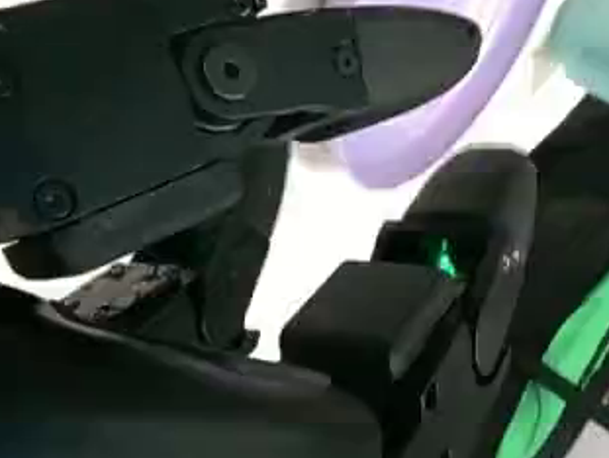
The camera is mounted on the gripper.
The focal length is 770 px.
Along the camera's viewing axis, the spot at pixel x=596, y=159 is 38.7 in out.
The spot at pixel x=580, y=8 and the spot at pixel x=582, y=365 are 23.2 in apart.
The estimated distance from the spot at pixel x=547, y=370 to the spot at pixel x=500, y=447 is 4.2 in.
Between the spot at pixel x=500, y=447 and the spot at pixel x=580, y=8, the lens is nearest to the spot at pixel x=580, y=8.
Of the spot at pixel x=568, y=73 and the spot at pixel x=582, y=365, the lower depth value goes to the spot at pixel x=568, y=73.
